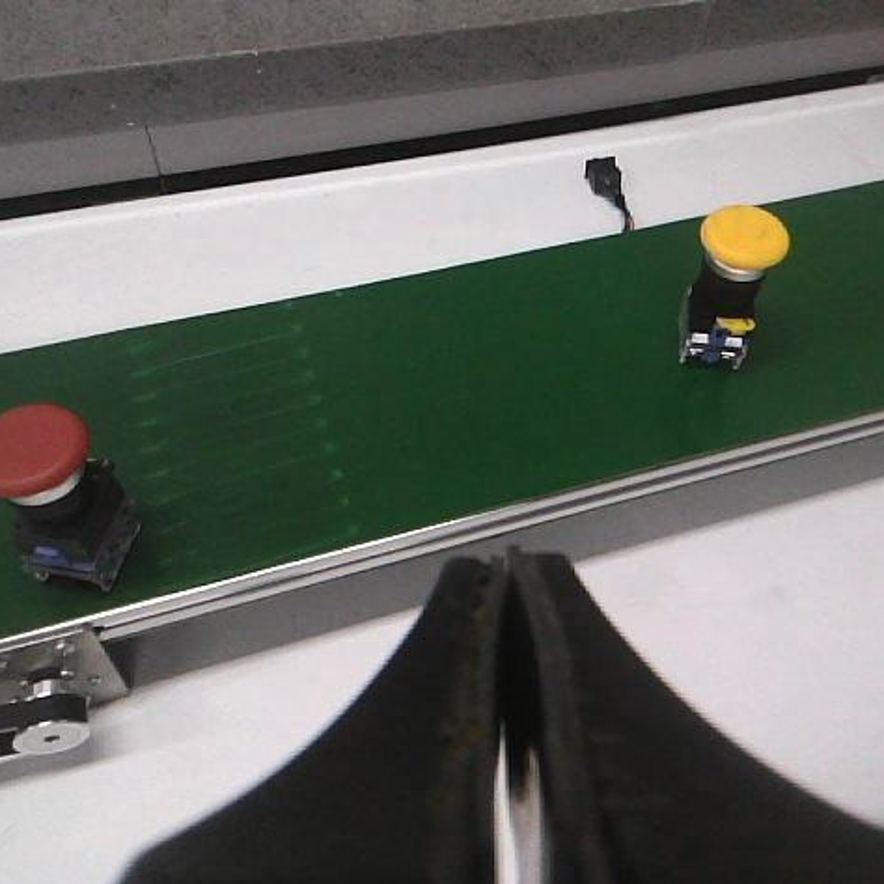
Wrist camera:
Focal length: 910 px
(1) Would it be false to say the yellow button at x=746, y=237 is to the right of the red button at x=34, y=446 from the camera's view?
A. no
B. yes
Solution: A
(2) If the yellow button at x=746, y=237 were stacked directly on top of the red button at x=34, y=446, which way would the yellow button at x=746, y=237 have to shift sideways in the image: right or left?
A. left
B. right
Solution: A
